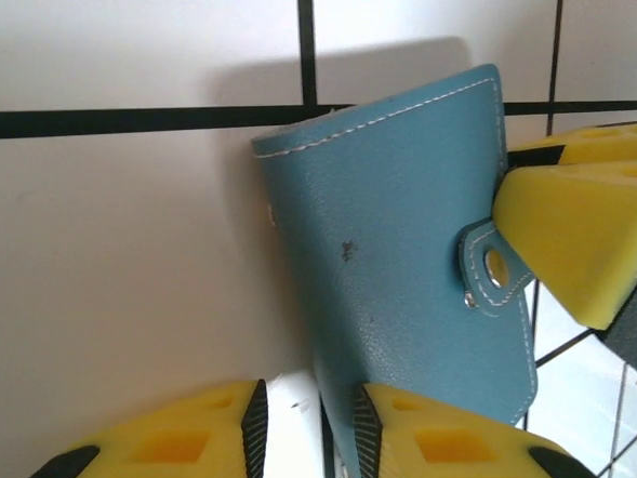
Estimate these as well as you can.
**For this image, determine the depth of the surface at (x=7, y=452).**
approx. 70 mm

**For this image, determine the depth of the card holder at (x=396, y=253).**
approx. 95 mm

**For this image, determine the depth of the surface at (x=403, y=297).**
approx. 98 mm

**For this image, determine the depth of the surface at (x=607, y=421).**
approx. 236 mm

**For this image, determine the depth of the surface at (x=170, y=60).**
approx. 75 mm

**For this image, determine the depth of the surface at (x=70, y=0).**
approx. 65 mm

